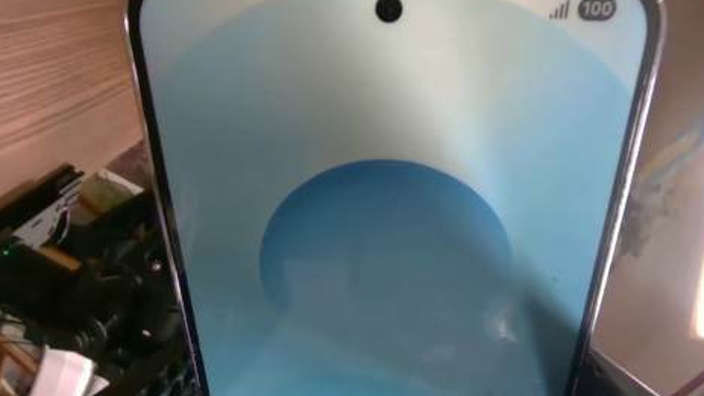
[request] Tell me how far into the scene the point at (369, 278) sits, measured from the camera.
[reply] Roughly 8.2 centimetres
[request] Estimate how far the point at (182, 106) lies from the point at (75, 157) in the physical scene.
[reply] Roughly 61.1 centimetres
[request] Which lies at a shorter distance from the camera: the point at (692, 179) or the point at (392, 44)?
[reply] The point at (392, 44)
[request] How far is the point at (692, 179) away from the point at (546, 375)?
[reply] Roughly 301.5 centimetres
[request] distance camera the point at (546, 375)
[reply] Roughly 8.6 centimetres
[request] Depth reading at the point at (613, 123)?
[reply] Roughly 6.7 centimetres
